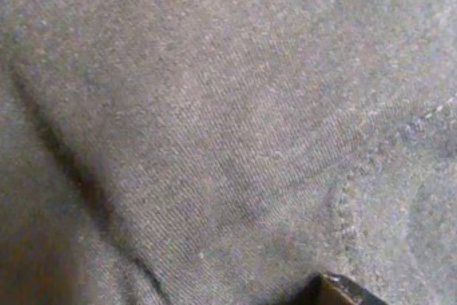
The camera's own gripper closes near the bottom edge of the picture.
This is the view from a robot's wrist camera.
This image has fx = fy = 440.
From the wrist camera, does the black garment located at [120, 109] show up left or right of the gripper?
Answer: Left
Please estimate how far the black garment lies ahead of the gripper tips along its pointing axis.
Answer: 1.7 cm
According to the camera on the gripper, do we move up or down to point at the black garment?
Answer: Up
